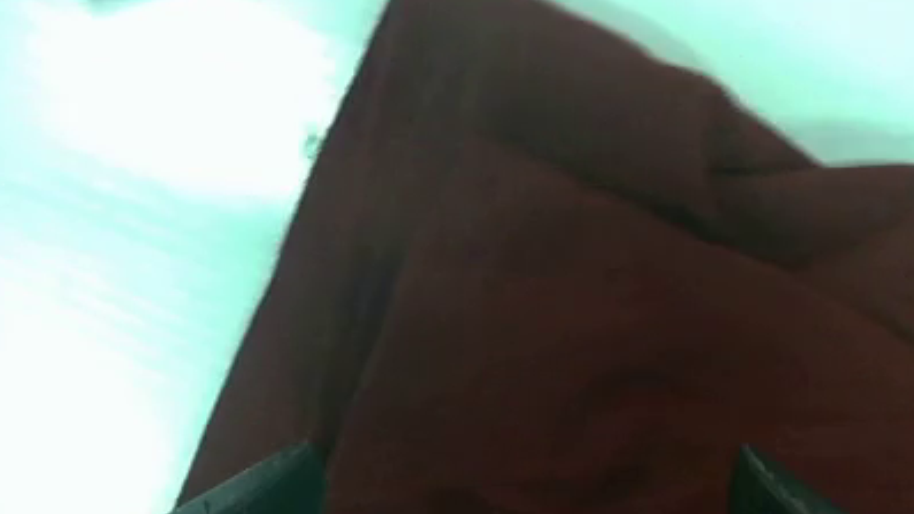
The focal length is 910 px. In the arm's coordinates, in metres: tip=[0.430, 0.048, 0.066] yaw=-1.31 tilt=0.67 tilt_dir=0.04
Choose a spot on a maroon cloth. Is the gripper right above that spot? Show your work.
Maroon cloth: at (563, 283)
Going straight down, the gripper lands at: (496, 398)
Gap right in the picture: about 0.015 m
Gap up in the picture: about 0.024 m
Picture right, in the arm's axes = (cos(yaw), sin(yaw)) = (cos(-1.31), sin(-1.31)) = (0.258, -0.966)
Picture up, in the arm's axes = (-sin(yaw), cos(yaw)) = (0.966, 0.258)
Move = gap right * picture right + gap up * picture up = 0.015 * (0.258, -0.966) + 0.024 * (0.966, 0.258) = (0.027, -0.008) m
Target = tip + move = (0.430, 0.048) + (0.027, -0.008) = (0.457, 0.040) m
Length of the move = sqrt(0.027^2 + (-0.008)^2) = 0.028 m
Lined up (within 0.02 m)? 0.028 >= 0.02, so no
